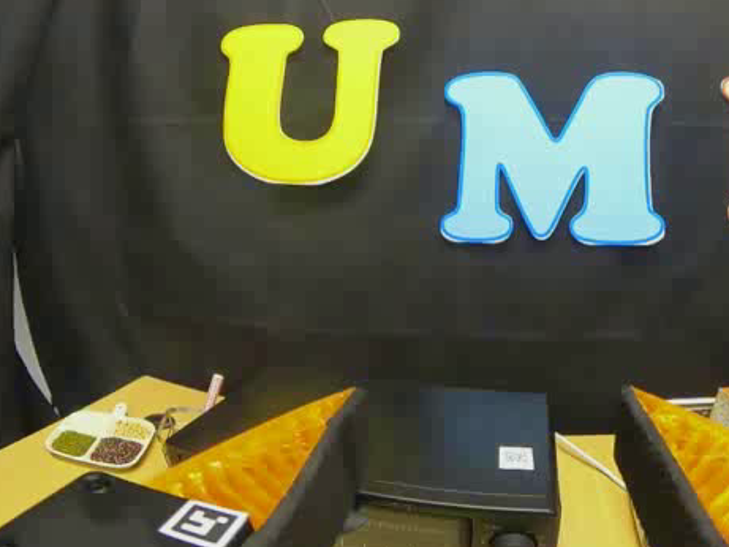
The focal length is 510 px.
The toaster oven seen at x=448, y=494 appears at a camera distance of 0.335 m.
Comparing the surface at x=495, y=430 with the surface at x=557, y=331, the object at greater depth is the surface at x=557, y=331.
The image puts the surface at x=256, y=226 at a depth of 0.810 m.
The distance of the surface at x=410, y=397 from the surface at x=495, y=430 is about 0.107 m.
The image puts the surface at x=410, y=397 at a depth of 0.508 m.
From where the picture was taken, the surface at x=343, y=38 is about 0.725 m away.
